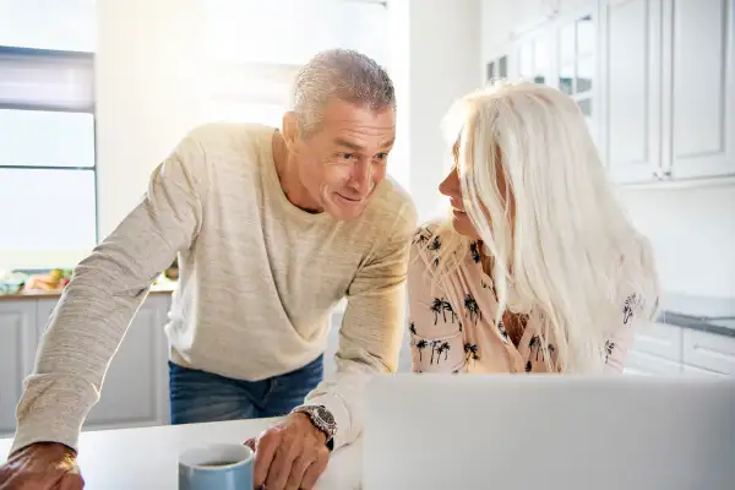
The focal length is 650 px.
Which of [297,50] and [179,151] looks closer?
[179,151]

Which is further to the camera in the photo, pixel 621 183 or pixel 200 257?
pixel 621 183

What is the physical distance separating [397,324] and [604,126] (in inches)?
86.9

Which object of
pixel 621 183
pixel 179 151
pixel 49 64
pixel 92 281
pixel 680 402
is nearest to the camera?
pixel 680 402

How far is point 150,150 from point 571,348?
131 inches

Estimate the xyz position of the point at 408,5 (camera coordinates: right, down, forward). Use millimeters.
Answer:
(263, -1535, 4152)

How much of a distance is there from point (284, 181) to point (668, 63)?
201cm

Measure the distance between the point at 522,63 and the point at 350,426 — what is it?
3.23 meters

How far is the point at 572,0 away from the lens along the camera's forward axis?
326 cm

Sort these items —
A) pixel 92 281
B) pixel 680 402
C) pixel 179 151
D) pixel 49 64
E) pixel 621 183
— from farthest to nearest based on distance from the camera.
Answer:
pixel 49 64
pixel 621 183
pixel 179 151
pixel 92 281
pixel 680 402

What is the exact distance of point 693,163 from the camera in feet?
8.34

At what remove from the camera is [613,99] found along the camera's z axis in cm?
296

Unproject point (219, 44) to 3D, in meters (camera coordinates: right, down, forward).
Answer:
(-0.95, -1.29, 4.16)

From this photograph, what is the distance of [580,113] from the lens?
3.60ft

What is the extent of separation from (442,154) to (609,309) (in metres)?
3.26

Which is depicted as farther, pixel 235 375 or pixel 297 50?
pixel 297 50

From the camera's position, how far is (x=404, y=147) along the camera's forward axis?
14.1ft

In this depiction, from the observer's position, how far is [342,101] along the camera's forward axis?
109 cm

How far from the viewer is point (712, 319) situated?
2367 millimetres

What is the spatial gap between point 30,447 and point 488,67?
3843 millimetres

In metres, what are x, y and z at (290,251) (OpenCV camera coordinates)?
(-0.16, 0.01, 1.31)

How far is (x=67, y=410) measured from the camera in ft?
2.80

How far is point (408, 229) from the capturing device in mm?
1304
